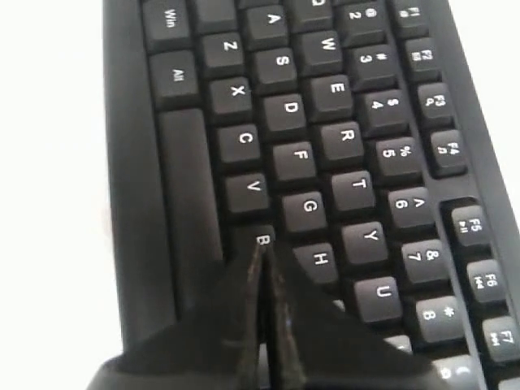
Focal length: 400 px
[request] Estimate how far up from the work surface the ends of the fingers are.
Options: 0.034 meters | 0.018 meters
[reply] 0.034 meters
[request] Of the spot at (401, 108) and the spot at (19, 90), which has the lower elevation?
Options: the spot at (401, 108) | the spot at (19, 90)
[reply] the spot at (19, 90)
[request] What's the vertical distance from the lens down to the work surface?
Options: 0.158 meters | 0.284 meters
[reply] 0.158 meters
